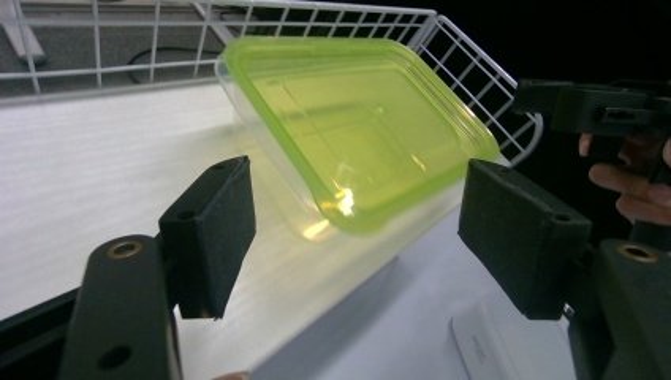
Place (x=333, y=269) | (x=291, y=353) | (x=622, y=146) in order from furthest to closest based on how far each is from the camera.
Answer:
(x=291, y=353) → (x=622, y=146) → (x=333, y=269)

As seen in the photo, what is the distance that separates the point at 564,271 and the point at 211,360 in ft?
0.387

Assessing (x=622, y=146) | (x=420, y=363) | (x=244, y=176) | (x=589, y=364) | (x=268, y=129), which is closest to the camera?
(x=589, y=364)

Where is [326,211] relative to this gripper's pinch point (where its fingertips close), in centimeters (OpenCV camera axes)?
(-0.8, 1.3, 2.6)

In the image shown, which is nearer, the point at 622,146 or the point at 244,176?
the point at 244,176

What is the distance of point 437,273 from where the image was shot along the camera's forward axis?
48.3cm

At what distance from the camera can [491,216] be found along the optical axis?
96mm

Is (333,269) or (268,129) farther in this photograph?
(333,269)

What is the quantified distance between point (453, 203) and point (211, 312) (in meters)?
0.204

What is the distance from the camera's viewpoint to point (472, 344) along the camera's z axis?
1.313 ft

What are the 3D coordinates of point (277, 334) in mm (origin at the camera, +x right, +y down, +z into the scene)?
(-24, 59, 141)

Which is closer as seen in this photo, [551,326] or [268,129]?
[268,129]

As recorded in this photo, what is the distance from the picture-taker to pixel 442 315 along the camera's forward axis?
44.3 centimetres

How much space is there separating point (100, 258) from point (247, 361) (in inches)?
3.30

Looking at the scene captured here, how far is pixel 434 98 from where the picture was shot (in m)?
0.236

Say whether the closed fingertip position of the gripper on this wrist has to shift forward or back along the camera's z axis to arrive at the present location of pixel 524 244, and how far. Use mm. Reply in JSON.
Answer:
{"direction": "back", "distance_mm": 25}

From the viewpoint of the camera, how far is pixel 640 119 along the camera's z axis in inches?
7.25

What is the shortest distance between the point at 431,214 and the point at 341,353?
0.208m

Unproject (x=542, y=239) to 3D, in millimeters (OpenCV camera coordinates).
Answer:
(47, 11, 77)

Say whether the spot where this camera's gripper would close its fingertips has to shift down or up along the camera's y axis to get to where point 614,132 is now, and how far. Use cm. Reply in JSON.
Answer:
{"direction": "up", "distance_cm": 2.7}

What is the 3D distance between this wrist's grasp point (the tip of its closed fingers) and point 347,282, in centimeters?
8.0

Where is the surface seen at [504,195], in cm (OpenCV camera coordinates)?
(4.4, 0.1, 9.0)

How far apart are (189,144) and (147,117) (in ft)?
0.086

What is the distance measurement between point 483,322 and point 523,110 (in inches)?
9.99

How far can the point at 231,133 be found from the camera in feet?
0.654

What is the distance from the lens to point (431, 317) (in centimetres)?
43.4

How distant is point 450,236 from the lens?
1.776ft
